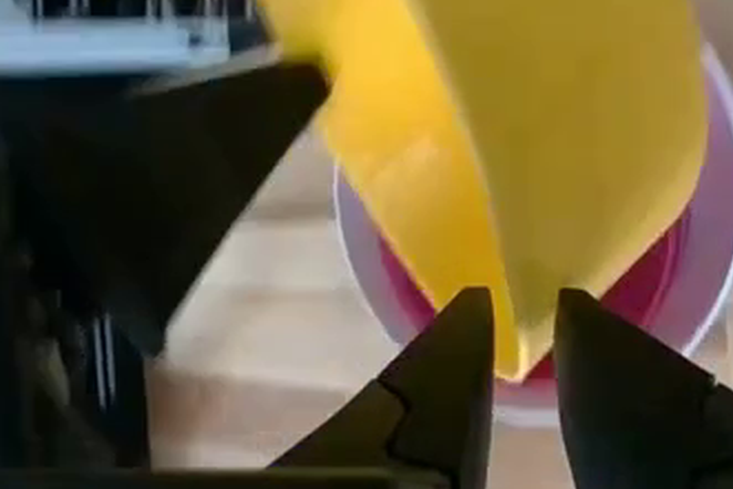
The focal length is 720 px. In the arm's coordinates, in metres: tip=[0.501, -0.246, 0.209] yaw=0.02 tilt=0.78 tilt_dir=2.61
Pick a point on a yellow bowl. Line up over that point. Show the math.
Yellow bowl: pixel (470, 38)
Spot straight below the gripper: (541, 325)
Offset right in the image ≈ 0.005 m, after correcting for the viewing angle (in raw pixels, the point is left of the landing spot)
Offset up in the image ≈ 0.040 m
Image right, in the arm's axes = (cos(yaw), sin(yaw)) = (cos(0.02), sin(0.02)) = (1.000, 0.020)
Image up, in the arm's axes = (-sin(yaw), cos(yaw)) = (-0.020, 1.000)
Move = offset right × image right + offset up × image up = 0.005 × (1.000, 0.020) + 0.040 × (-0.020, 1.000) = (0.004, 0.040) m
Goal = tip + move = (0.501, -0.246) + (0.004, 0.040) = (0.505, -0.206) m
Length of the move = √(0.004² + 0.040²) = 0.040 m
Lined up before moving (within 0.02 m)? 0.040 ≥ 0.02, so no
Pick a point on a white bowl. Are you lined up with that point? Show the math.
White bowl: pixel (727, 215)
Spot straight below the gripper: (541, 325)
Offset right in the image ≈ -0.017 m, after correcting for the viewing angle (in raw pixels, the point is right of the landing spot)
Offset up in the image ≈ 0.017 m
Image right, in the arm's axes = (cos(yaw), sin(yaw)) = (cos(0.02), sin(0.02)) = (1.000, 0.020)
Image up, in the arm's axes = (-sin(yaw), cos(yaw)) = (-0.020, 1.000)
Move = offset right × image right + offset up × image up = -0.017 × (1.000, 0.020) + 0.017 × (-0.020, 1.000) = (-0.017, 0.017) m
Goal = tip + move = (0.501, -0.246) + (-0.017, 0.017) = (0.484, -0.229) m
Length of the move = √((-0.017)² + 0.017²) = 0.024 m
Lined up (within 0.02 m)? 0.024 ≥ 0.02, so no
